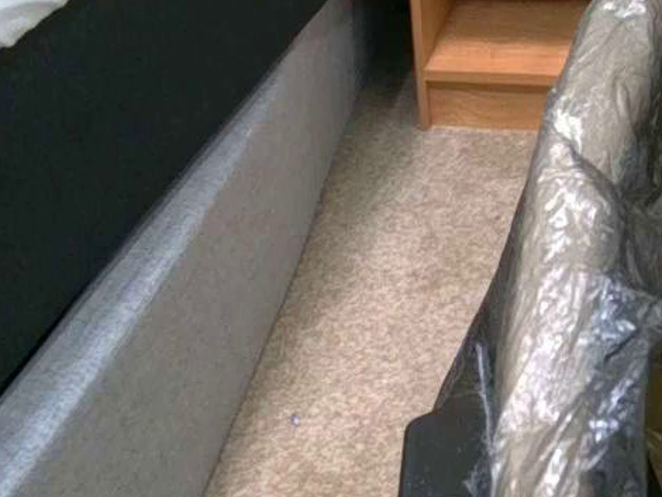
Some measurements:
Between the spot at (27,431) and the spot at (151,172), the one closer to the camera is the spot at (27,431).
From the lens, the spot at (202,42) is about twenty-three inches away.
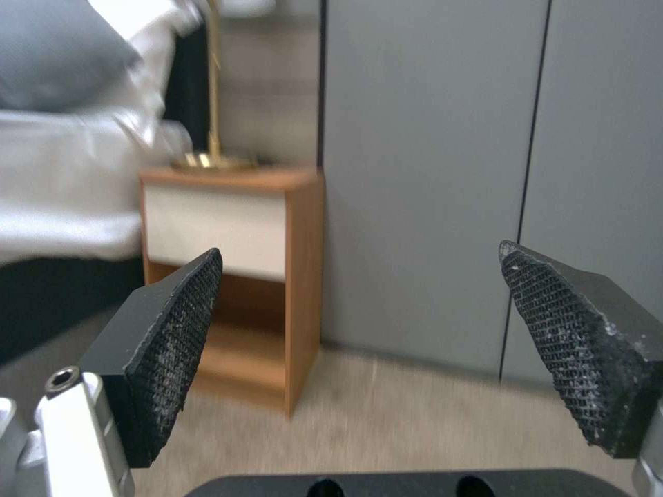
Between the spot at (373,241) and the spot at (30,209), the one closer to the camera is the spot at (30,209).
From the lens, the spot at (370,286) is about forty-one inches away.
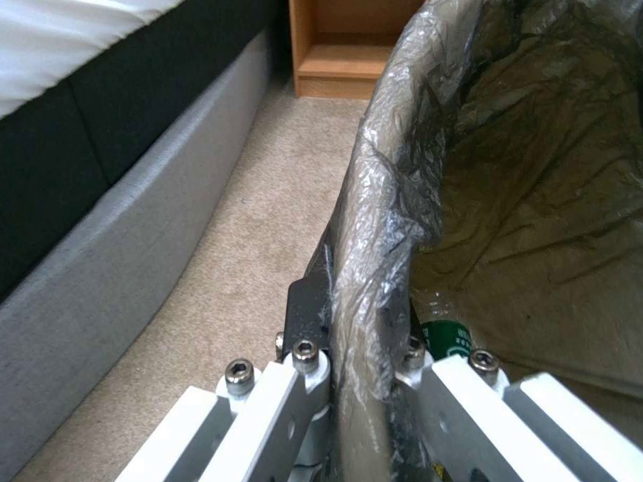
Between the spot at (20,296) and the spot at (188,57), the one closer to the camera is the spot at (20,296).
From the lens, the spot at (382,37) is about forty-nine inches away.
